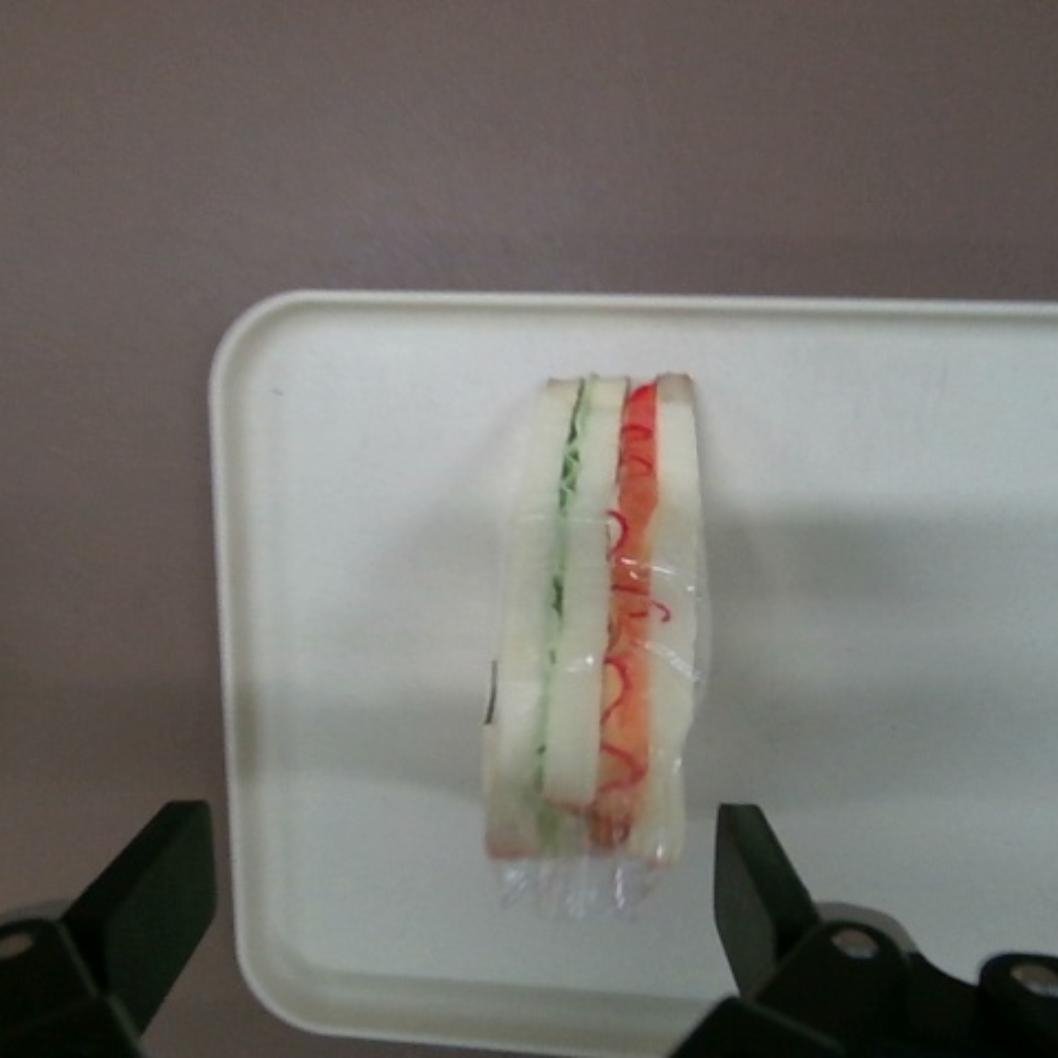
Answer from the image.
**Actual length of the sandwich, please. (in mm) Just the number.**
153

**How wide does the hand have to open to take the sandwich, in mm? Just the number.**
51

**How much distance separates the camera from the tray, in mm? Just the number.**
271

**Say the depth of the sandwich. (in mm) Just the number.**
210

